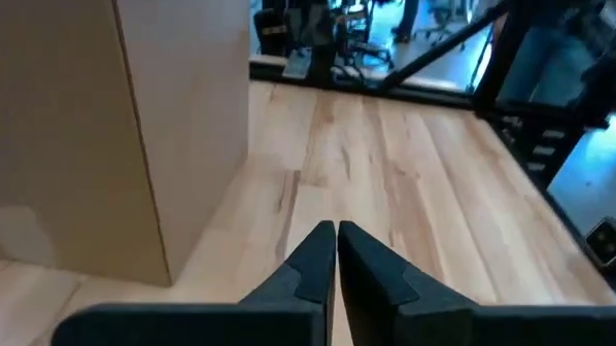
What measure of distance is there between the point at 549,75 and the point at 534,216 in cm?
47.8

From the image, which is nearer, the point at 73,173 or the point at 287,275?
the point at 287,275

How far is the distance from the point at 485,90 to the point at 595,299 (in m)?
0.499

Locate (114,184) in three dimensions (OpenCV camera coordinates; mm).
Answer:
(-128, 8, 220)

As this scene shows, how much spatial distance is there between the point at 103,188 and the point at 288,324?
0.234 meters

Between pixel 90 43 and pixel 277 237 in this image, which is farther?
pixel 277 237

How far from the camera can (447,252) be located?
0.377 metres

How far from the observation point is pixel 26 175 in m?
0.224

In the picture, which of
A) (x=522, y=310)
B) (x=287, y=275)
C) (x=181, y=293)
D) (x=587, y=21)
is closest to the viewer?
(x=522, y=310)

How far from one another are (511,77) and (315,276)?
0.844 m

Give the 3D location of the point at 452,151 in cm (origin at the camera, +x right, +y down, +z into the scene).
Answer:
(24.6, -3.6, 56.6)

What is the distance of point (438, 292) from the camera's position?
0.201 ft

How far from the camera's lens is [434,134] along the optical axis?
24.11 inches

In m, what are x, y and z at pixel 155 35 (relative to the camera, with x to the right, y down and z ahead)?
(-0.088, -0.079, 0.193)

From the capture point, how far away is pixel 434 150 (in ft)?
1.842

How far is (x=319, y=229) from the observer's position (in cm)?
9.7

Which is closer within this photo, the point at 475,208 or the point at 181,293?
the point at 181,293

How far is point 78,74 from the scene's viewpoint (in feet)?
0.578

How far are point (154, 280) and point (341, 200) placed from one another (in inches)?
9.25

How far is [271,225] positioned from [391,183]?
190 mm

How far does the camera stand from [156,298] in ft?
0.949

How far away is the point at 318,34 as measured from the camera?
52.3 cm

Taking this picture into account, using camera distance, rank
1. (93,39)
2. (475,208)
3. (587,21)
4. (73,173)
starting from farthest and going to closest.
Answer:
(587,21), (475,208), (73,173), (93,39)
